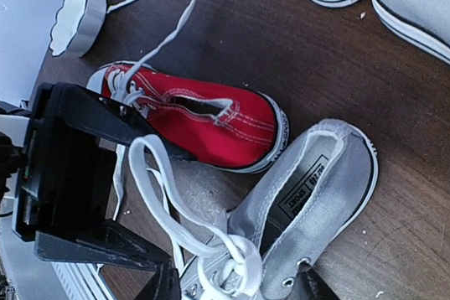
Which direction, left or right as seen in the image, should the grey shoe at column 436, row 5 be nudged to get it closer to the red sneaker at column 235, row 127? Left
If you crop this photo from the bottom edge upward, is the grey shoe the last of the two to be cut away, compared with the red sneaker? Yes
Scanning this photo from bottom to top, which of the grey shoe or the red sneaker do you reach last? The grey shoe
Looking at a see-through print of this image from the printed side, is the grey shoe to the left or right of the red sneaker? Right
